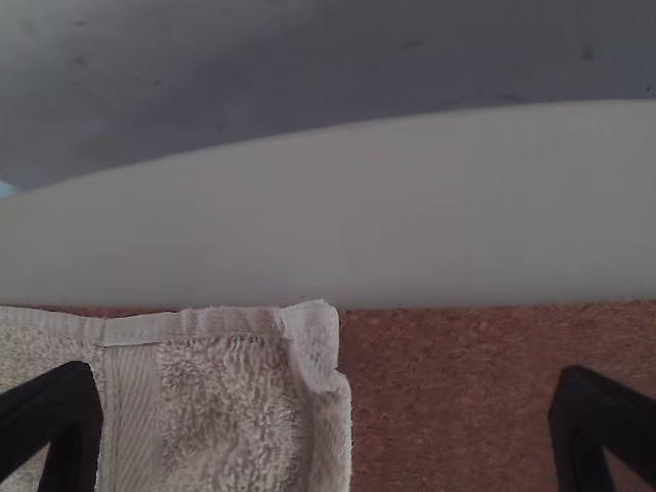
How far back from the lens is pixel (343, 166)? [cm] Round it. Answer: The camera is separated from pixel (343, 166) by 17 centimetres.
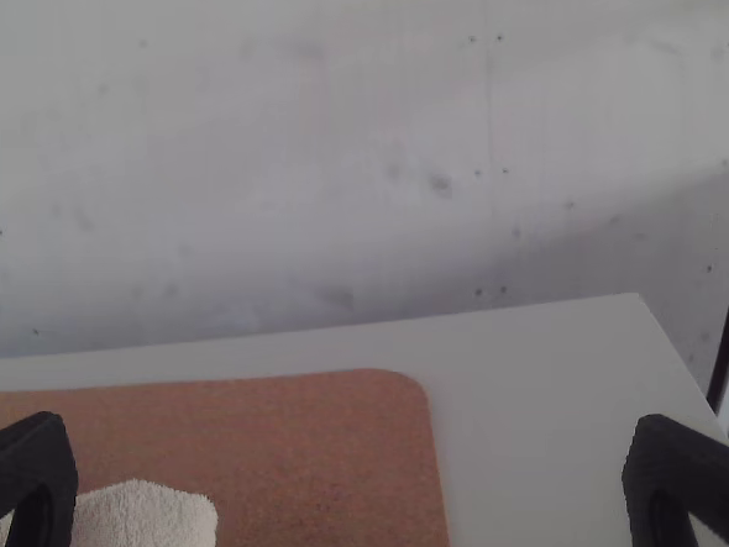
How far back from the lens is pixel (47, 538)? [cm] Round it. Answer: The camera is separated from pixel (47, 538) by 8 centimetres.
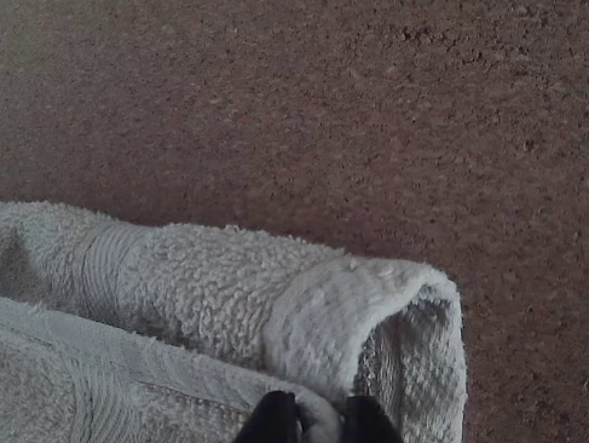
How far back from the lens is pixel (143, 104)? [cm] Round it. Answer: The camera is separated from pixel (143, 104) by 18 centimetres.
